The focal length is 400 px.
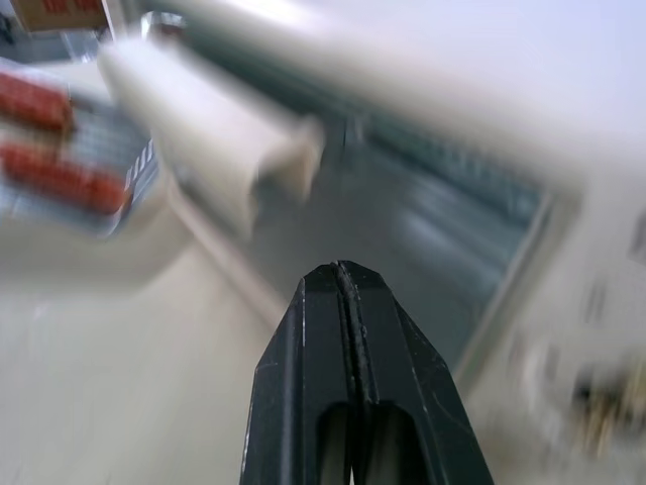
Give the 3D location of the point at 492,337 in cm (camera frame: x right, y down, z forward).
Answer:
(5.3, 2.9, 11.9)

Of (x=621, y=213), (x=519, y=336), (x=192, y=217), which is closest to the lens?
(x=621, y=213)

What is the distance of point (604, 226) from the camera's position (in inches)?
3.30

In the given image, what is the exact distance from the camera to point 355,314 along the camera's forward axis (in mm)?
71

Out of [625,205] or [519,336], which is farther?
[519,336]

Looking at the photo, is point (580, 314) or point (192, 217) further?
point (192, 217)

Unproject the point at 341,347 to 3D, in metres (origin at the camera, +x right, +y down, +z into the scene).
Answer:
(0.004, 0.017, 0.064)

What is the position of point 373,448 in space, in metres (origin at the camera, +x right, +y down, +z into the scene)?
(0.009, 0.032, 0.061)

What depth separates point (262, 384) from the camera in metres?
0.062

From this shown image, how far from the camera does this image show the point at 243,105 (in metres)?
0.151

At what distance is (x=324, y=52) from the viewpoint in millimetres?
117

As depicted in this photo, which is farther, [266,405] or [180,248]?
[180,248]

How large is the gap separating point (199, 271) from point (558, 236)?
0.248m

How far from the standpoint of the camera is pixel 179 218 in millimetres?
341

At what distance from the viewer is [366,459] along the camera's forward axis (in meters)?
0.062

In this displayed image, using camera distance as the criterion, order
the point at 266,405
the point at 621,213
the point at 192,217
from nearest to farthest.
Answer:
the point at 266,405 → the point at 621,213 → the point at 192,217

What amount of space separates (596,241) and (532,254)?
1.5 centimetres

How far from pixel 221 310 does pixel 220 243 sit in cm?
4.6

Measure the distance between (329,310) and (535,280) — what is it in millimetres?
63

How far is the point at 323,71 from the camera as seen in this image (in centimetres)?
11.9

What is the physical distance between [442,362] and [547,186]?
0.048m

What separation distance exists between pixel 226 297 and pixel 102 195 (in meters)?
0.132

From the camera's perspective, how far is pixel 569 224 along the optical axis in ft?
0.286
